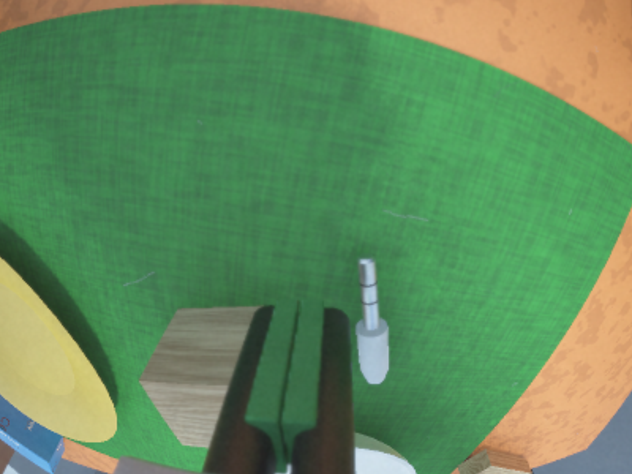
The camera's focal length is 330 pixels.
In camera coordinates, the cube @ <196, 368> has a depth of 95 mm.
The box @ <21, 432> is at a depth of 170 mm.
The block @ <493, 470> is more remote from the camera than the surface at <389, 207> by 58 mm.
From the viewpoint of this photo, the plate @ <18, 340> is 140 mm away.
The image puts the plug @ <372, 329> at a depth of 116 mm.
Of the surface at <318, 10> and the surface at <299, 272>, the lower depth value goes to the surface at <318, 10>.
